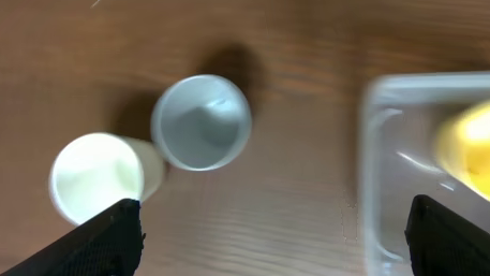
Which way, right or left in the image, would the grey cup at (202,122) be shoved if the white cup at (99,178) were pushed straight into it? Right.
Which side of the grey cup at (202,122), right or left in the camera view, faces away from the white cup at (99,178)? Right.
